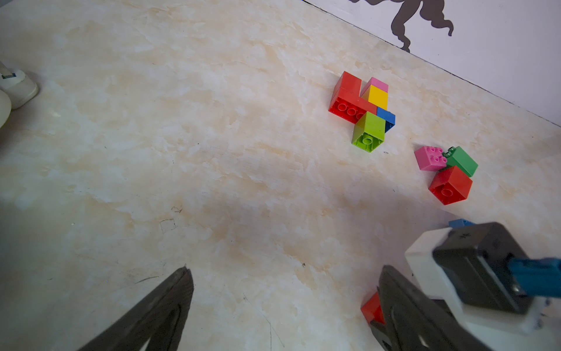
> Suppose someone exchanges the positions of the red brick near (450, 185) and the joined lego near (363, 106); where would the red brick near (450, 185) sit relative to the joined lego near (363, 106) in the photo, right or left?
left
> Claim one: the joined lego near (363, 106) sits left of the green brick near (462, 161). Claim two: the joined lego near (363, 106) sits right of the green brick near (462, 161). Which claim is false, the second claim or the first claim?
the second claim
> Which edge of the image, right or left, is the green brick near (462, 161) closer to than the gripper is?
right
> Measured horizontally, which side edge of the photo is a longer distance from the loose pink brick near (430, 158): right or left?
left
